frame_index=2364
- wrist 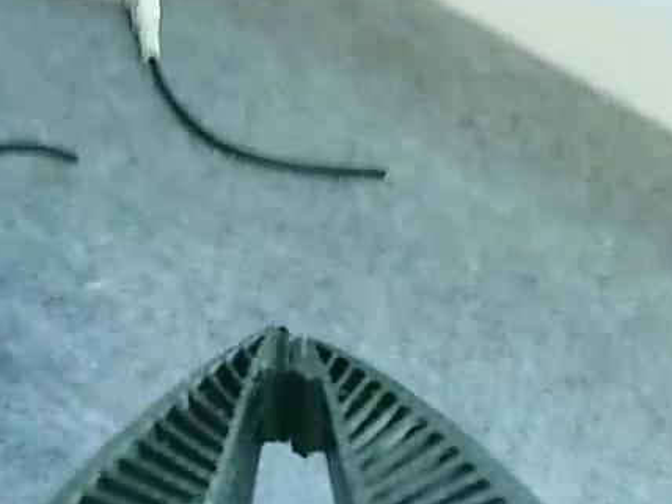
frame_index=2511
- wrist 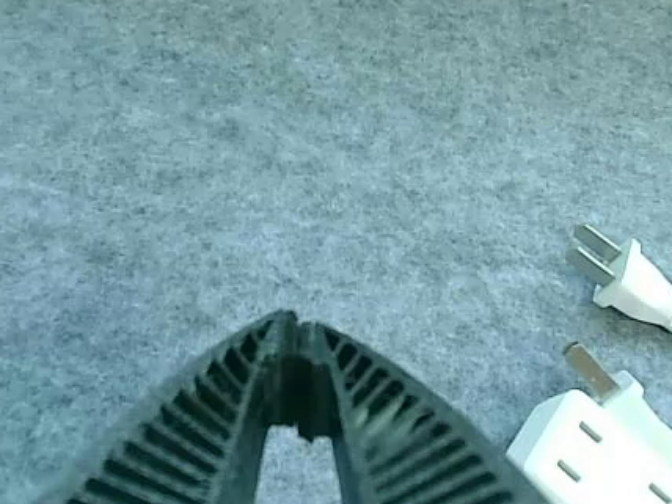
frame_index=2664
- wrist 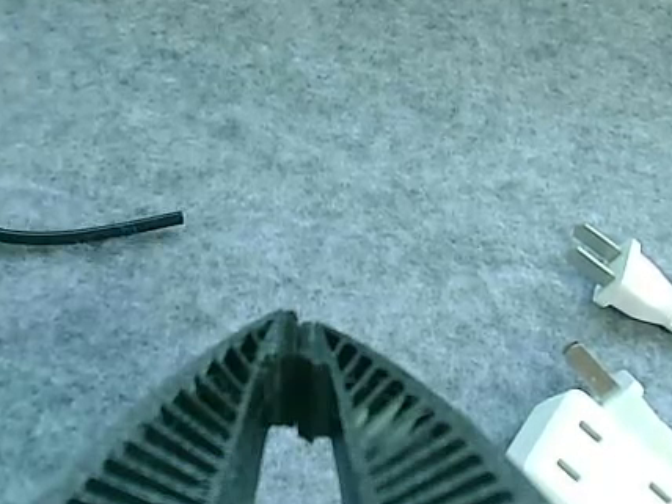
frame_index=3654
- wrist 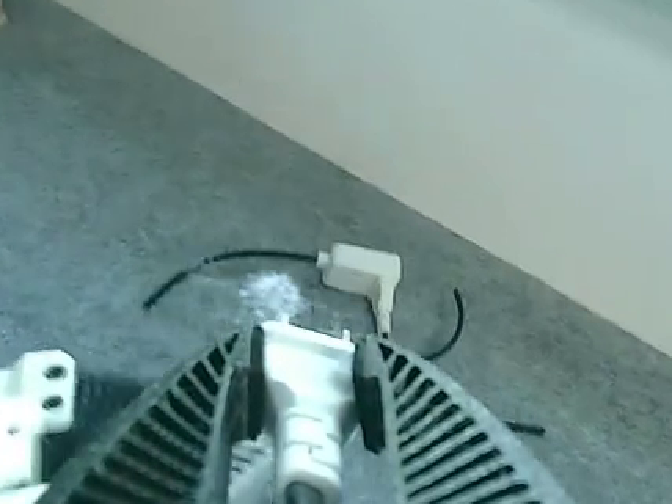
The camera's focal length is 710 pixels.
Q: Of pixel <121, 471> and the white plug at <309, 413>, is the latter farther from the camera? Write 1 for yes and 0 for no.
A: 1
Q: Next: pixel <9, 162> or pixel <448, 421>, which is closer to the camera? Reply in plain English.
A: Pixel <448, 421> is closest.
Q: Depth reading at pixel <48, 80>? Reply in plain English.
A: About 531 millimetres.
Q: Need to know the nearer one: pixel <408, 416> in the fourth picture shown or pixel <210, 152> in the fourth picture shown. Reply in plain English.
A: Going with pixel <408, 416> in the fourth picture shown.
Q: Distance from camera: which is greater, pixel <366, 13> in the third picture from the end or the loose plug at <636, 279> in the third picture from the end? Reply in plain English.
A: Pixel <366, 13> in the third picture from the end sits farther back.
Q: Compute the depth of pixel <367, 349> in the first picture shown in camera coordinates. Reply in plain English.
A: Around 286 millimetres.
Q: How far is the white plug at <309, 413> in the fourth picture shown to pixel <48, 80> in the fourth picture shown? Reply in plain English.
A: Approximately 490 millimetres.
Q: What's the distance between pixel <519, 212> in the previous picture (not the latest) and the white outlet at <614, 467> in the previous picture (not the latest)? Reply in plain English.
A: About 89 millimetres, straight-line.
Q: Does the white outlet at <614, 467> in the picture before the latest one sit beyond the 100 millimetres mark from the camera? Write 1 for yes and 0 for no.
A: 1
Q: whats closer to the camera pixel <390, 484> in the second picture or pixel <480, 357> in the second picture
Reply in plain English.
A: Pixel <390, 484> in the second picture sits closer.
